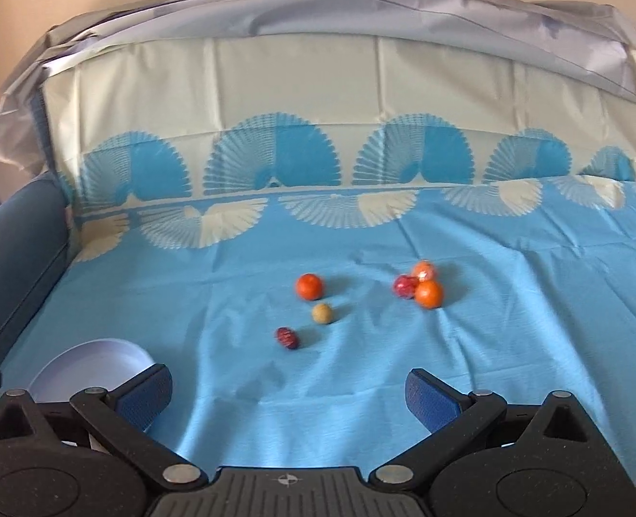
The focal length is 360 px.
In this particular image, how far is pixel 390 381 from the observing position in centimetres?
35.4

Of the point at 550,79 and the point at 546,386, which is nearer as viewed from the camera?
the point at 546,386

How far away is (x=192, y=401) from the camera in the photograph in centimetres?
34.5

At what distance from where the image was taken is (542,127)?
675 millimetres

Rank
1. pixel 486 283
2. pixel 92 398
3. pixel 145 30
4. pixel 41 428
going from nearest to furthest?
pixel 41 428 → pixel 92 398 → pixel 486 283 → pixel 145 30

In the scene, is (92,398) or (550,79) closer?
(92,398)

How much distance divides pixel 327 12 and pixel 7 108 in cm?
71.0

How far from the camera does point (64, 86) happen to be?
1.864 ft

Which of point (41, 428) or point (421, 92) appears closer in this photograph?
point (41, 428)

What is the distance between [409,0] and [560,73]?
1.275 ft

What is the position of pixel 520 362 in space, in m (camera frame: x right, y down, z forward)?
(0.232, 0.112, 0.352)

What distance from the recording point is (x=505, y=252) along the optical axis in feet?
1.674

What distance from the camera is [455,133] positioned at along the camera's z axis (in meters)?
0.683

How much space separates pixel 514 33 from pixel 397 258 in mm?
590

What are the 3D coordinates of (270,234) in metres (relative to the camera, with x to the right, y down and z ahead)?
(-0.081, -0.042, 0.615)

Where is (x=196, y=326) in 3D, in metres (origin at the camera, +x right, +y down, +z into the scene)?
(-0.158, 0.088, 0.448)

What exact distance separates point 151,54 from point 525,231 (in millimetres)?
772

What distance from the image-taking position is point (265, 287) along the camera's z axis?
19.76 inches

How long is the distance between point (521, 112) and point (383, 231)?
0.457 meters

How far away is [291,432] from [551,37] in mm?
936

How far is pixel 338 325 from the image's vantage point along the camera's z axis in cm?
43.1

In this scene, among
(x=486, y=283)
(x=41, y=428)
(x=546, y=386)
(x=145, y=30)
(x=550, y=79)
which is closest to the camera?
(x=41, y=428)

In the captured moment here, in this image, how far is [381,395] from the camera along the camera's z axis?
34.1 centimetres
